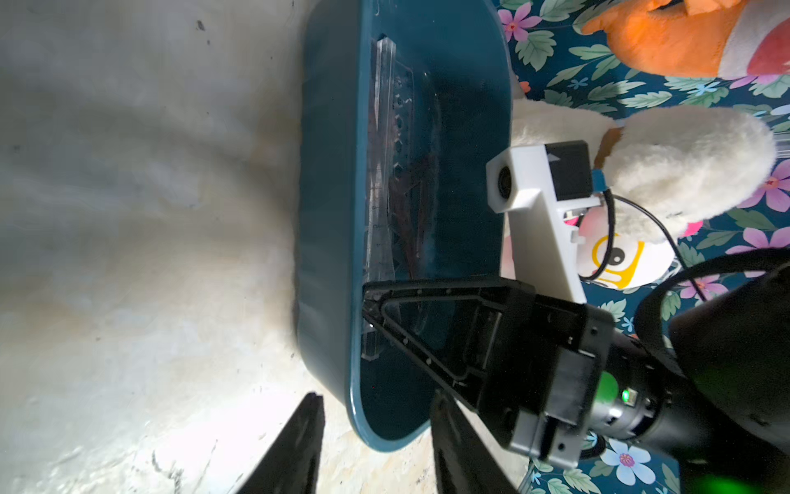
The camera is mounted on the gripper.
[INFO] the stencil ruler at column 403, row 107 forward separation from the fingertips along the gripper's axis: 18 centimetres
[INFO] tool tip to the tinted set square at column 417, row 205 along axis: 17 centimetres
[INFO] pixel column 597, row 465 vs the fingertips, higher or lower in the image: Lower
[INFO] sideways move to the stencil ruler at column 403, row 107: Right: 2 centimetres
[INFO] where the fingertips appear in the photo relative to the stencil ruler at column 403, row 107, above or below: Below
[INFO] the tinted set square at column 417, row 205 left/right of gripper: Right
